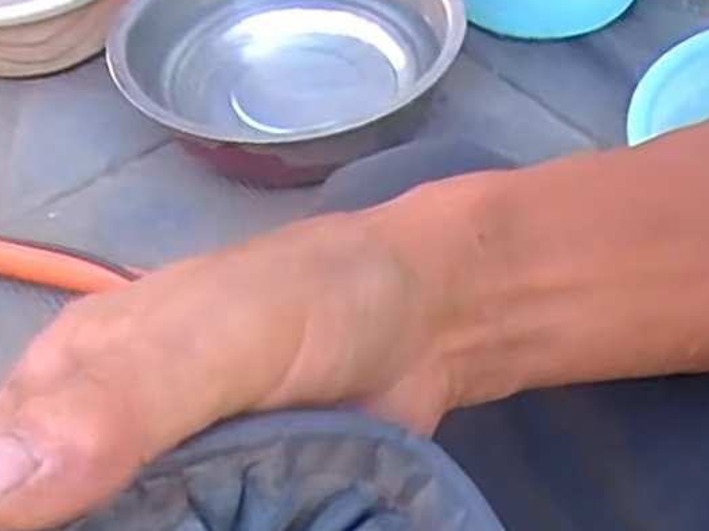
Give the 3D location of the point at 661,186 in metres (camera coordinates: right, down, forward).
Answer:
(0.087, -0.022, 0.261)

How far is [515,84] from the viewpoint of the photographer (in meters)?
1.138

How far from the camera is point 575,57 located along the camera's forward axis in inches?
45.91

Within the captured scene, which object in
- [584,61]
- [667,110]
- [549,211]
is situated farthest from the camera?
[584,61]

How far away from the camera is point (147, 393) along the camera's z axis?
0.164m

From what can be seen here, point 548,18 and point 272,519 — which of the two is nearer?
point 272,519

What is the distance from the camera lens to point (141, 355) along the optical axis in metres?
0.166

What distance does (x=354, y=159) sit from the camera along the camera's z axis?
1.010 metres

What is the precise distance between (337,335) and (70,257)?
763 millimetres

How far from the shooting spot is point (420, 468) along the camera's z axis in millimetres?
180

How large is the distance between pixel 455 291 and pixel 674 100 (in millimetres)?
810

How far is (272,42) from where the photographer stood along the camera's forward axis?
3.643 feet

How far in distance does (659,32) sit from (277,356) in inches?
45.03

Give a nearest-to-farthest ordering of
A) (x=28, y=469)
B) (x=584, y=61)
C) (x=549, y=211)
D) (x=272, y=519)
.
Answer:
(x=28, y=469) → (x=272, y=519) → (x=549, y=211) → (x=584, y=61)

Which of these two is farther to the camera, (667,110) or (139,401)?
(667,110)

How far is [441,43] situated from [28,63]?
48.5 cm

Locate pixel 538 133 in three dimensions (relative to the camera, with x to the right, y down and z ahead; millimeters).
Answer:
(218, -155, 1095)

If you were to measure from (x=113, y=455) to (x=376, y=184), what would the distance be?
2.998 feet

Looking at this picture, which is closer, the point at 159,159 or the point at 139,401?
the point at 139,401

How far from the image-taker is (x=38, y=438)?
0.153 m

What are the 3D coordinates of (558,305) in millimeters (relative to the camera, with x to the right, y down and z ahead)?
(54, 11, 244)

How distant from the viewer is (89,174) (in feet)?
3.413
